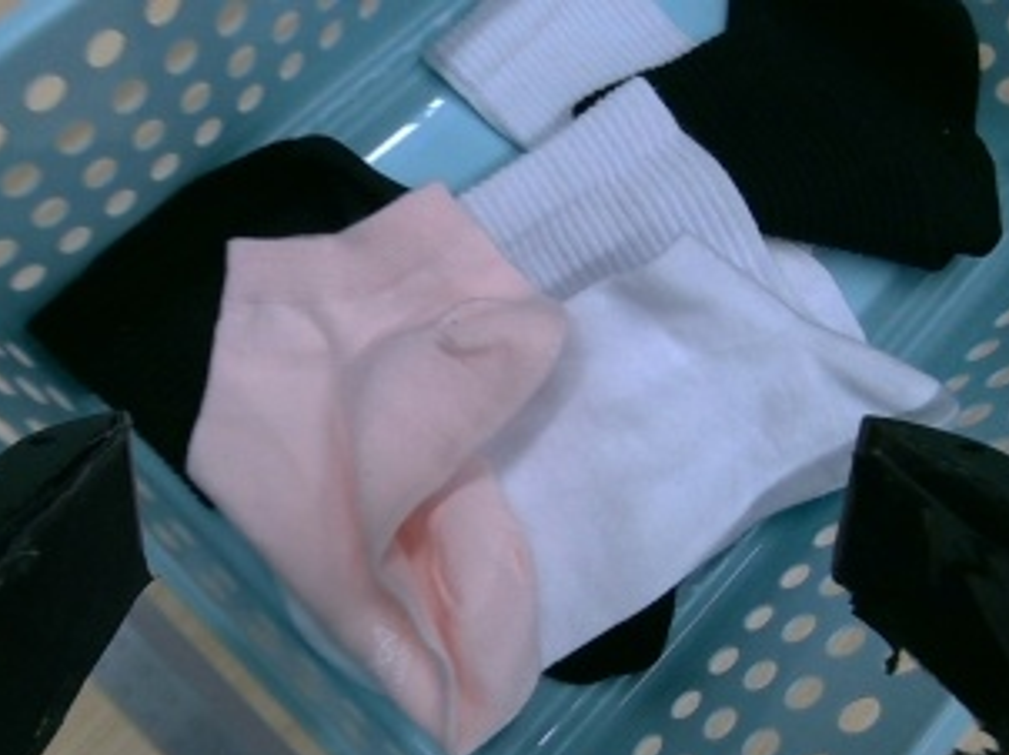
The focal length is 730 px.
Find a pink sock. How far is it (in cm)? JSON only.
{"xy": [382, 486], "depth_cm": 17.2}
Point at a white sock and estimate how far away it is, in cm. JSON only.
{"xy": [696, 402], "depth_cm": 19.4}
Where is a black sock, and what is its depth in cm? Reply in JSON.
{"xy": [846, 115], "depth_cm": 21.8}
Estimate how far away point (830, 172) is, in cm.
21.1
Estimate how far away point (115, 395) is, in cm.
19.1
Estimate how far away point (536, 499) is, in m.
0.196
